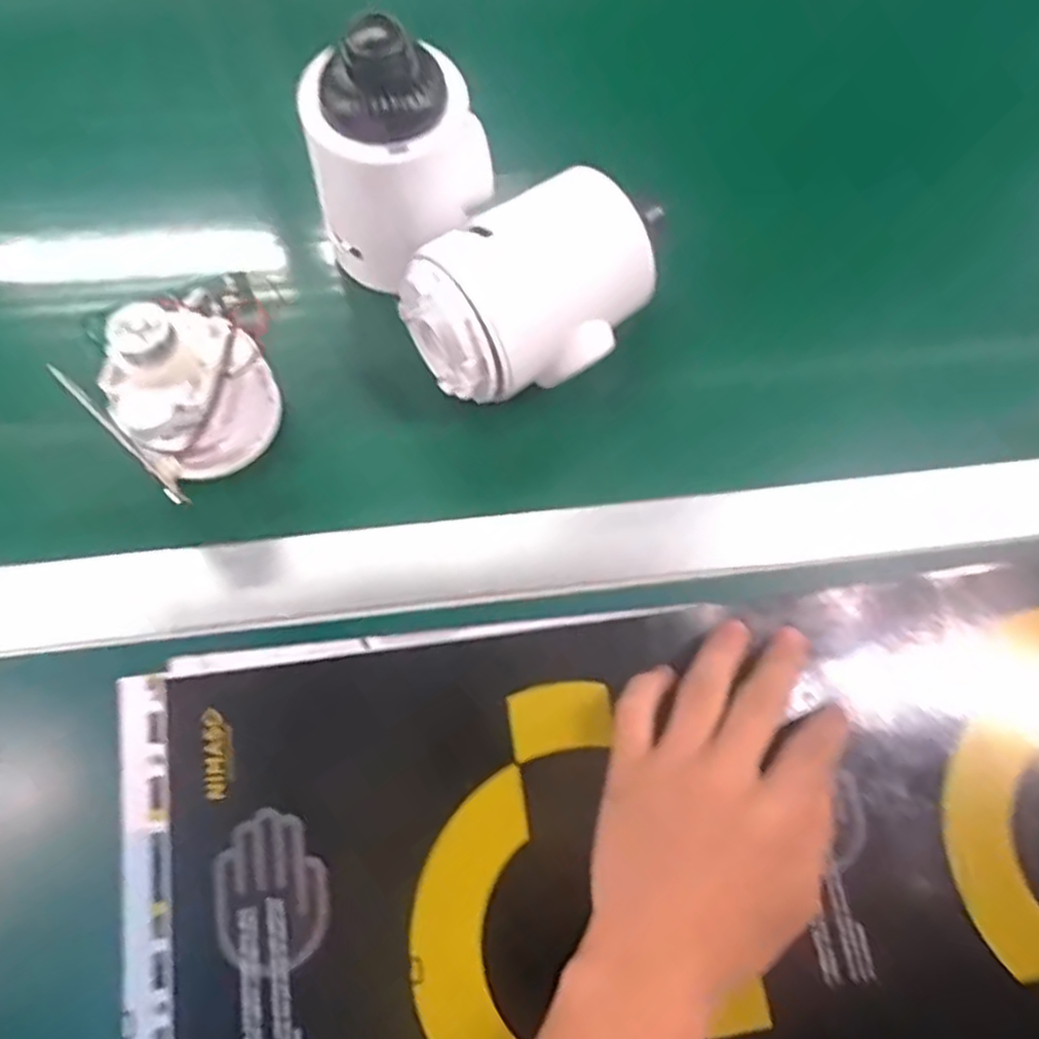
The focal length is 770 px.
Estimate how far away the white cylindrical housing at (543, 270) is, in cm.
37.7
